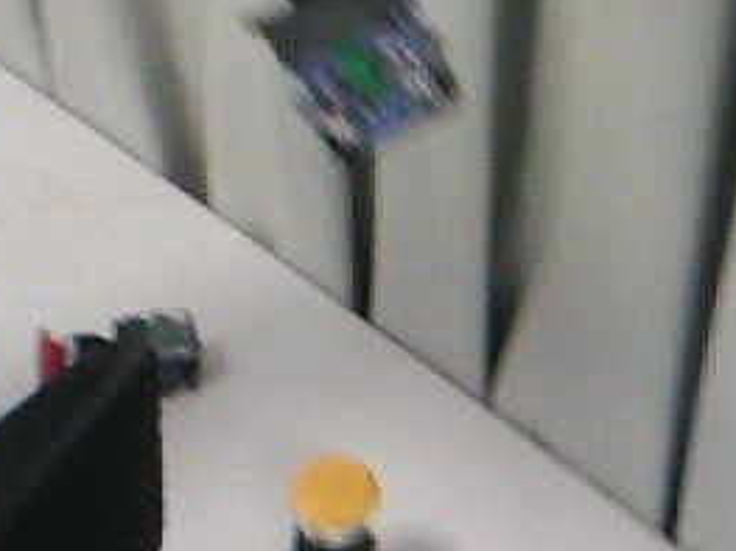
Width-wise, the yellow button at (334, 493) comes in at 4 cm.
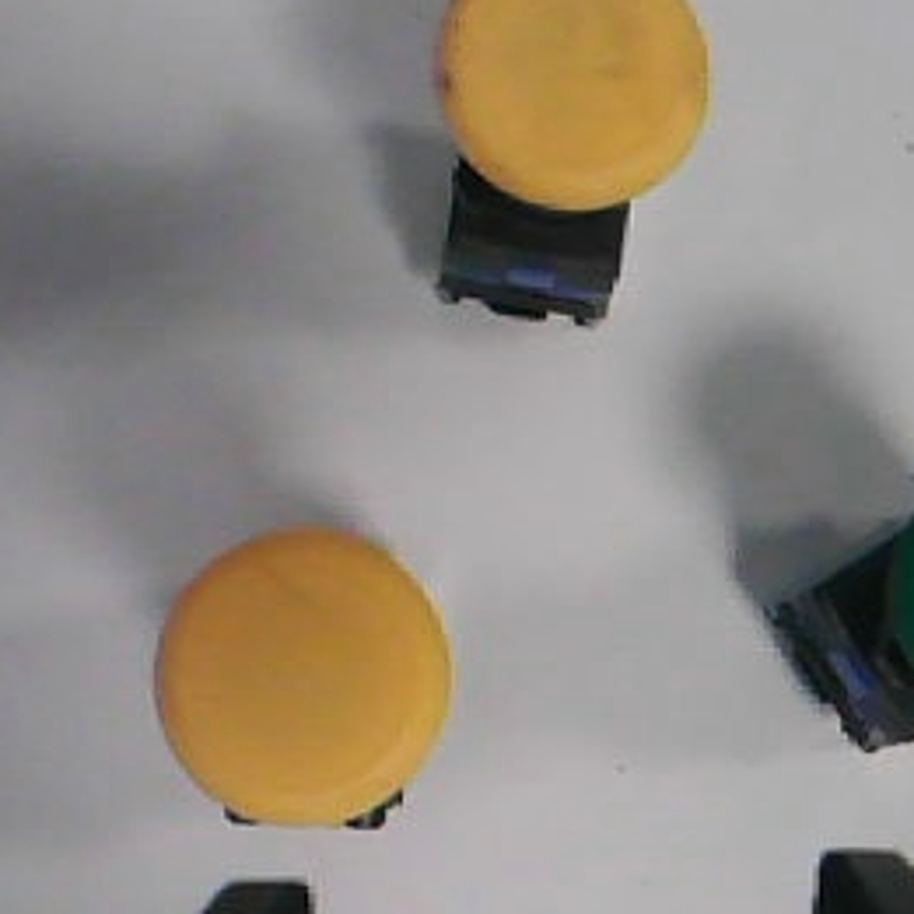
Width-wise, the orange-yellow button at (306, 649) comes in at 4 cm.
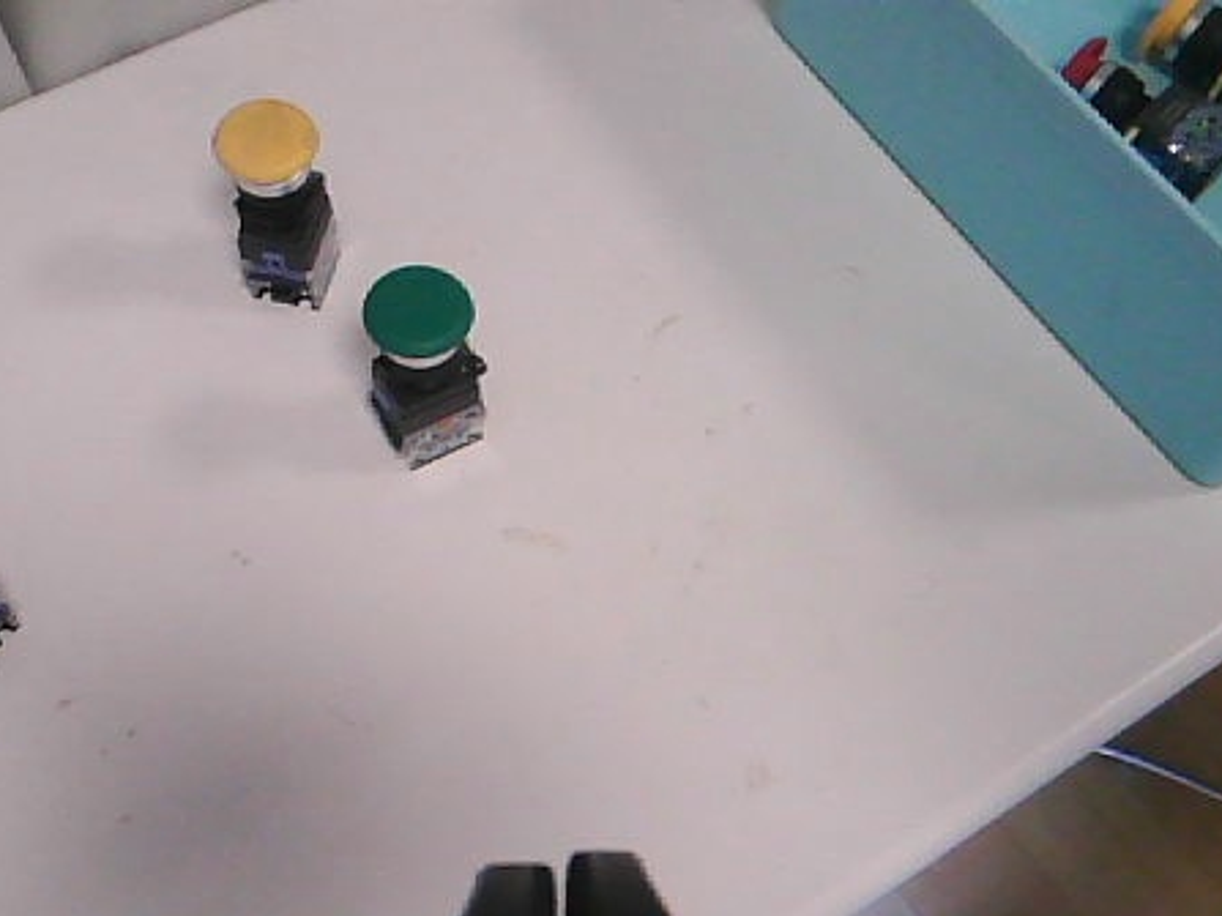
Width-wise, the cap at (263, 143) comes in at 4 cm.
